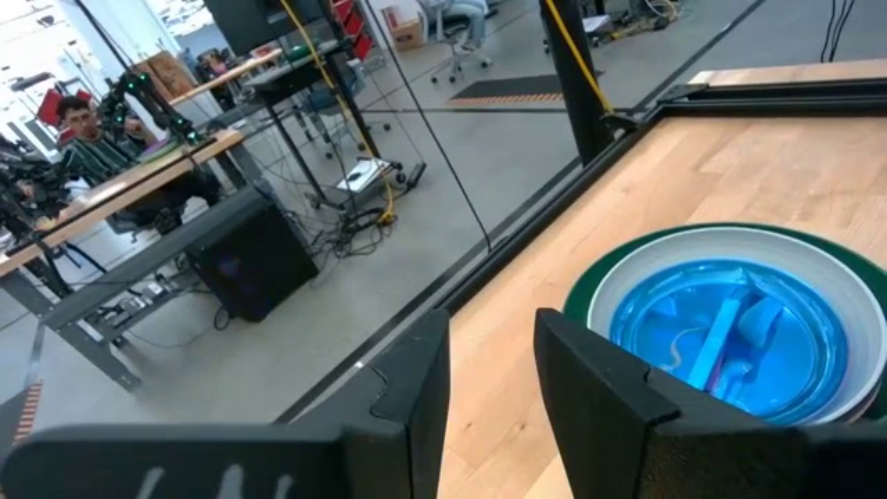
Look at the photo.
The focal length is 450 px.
### Lateral offset, tool tip to the dark green plate located at (864, 268)? [inches]
right: 12.5 inches

### How much further along its pointing direction must the tool tip go to reach the level of the dark green plate located at (864, 268)? [inches]
around 9.1 inches

